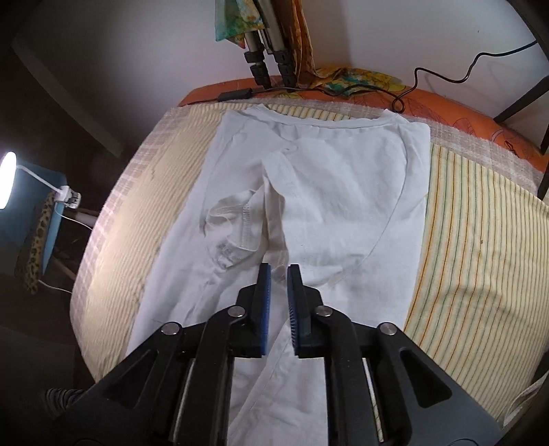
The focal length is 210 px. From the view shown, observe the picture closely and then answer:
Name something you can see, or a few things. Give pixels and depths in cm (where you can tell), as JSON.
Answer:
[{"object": "white shirt", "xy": [309, 192], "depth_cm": 18.8}, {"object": "whole bed", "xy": [480, 220]}]

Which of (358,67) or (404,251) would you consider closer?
(404,251)

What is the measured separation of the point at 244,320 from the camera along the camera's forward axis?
77 mm

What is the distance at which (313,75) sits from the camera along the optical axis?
0.258 metres

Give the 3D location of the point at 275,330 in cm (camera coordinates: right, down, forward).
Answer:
(0.1, 8.9, 15.4)

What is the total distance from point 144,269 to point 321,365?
0.239 metres

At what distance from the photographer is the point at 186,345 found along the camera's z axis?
0.209 ft

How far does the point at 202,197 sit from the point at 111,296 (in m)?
0.226

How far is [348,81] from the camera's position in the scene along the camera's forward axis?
0.826ft

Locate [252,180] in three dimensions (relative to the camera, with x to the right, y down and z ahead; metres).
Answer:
(-0.023, -0.043, 0.226)

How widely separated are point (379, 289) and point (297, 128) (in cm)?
20.0

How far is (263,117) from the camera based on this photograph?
26.7 cm

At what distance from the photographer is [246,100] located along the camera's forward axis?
310 mm

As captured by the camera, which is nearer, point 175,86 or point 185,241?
point 185,241

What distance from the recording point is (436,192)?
0.514 feet

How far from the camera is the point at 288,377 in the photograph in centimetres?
13.3

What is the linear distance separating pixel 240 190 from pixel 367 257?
14.4 centimetres

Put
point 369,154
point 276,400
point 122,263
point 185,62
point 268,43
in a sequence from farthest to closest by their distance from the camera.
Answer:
point 185,62, point 122,263, point 268,43, point 369,154, point 276,400
